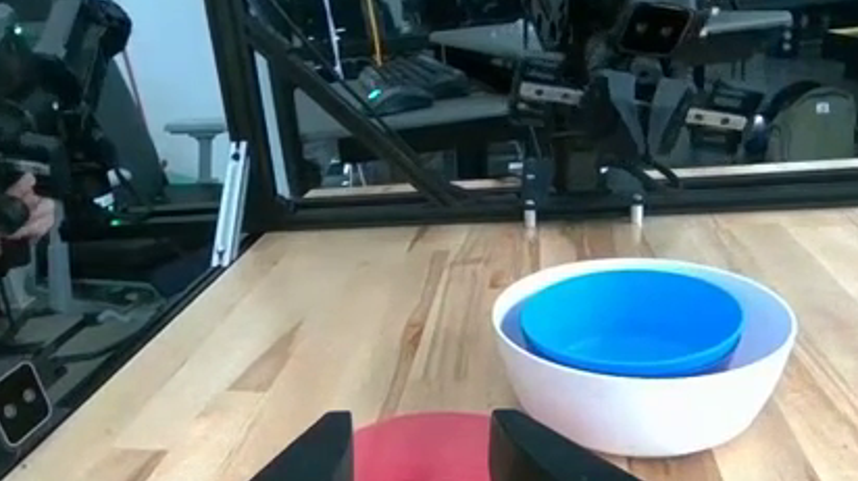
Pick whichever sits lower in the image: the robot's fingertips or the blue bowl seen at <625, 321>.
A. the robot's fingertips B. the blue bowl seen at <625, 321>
A
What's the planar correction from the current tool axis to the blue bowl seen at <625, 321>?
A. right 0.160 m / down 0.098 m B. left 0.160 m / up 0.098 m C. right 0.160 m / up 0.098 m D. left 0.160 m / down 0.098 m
A
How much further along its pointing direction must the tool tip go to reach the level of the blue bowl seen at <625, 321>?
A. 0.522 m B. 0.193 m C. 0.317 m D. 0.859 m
C
